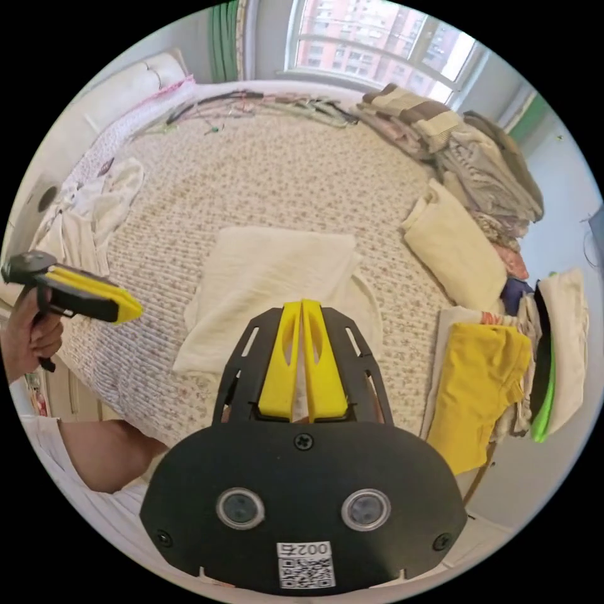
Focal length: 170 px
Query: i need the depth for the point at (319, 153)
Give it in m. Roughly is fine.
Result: Somewhere near 0.36 m.
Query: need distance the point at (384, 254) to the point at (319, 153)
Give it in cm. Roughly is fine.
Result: I'd say 34 cm.
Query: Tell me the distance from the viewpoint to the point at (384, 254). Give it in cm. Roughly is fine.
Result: Looks like 30 cm.
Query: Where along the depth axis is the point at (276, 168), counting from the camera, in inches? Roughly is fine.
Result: Approximately 13 in.
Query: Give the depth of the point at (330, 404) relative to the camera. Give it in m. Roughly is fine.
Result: It's 0.06 m away.
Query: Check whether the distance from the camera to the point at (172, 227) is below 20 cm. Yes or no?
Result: No
